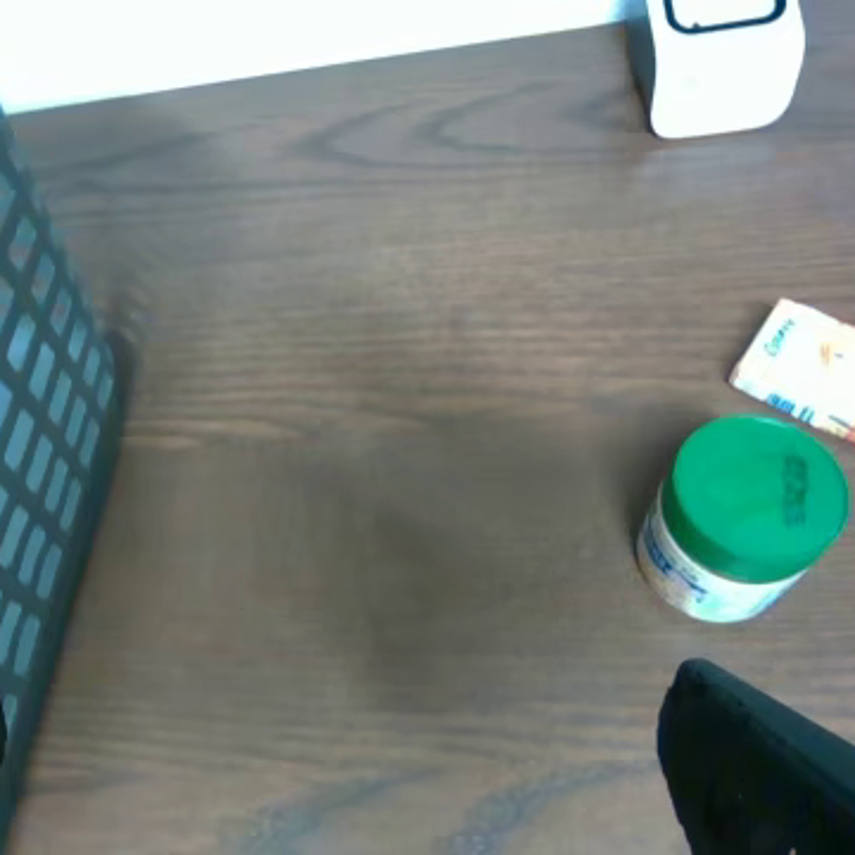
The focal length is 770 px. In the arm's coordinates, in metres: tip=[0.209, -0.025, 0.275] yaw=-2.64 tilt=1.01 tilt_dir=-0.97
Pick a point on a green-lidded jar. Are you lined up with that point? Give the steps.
Green-lidded jar: pixel (744, 521)
Spot straight below the gripper: (416, 843)
Error right in the image ≈ 0.135 m
Error up in the image ≈ 0.105 m
Image right, in the arm's axes = (cos(yaw), sin(yaw)) = (cos(-2.64), sin(-2.64)) = (-0.877, -0.481)
Image up, in the arm's axes = (-sin(yaw), cos(yaw)) = (0.481, -0.877)
Move = error right × image right + error up × image up = 0.135 × (-0.877, -0.481) + 0.105 × (0.481, -0.877) = (-0.068, -0.157) m
Target = tip + move = (0.209, -0.025) + (-0.068, -0.157) = (0.141, -0.182) m
Length of the move = √((-0.068)² + (-0.157)²) = 0.171 m
Lined up (within 0.02 m)? 0.171 ≥ 0.02, so no
